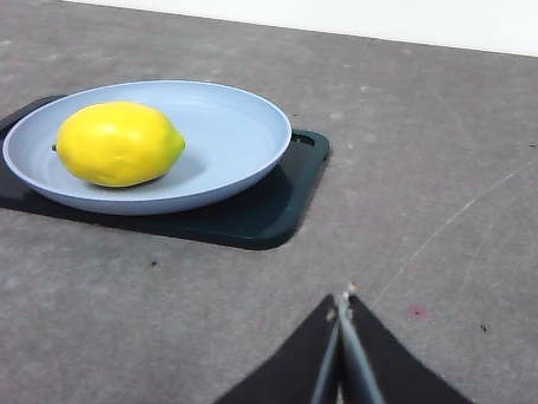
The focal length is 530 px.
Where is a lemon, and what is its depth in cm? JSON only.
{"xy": [112, 144], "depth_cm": 34.2}
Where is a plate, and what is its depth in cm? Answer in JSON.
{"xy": [235, 132], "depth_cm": 44.9}
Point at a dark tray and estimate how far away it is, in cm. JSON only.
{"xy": [256, 219], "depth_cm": 36.2}
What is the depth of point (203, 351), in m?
0.27
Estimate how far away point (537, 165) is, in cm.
46.6
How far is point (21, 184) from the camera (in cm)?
37.7
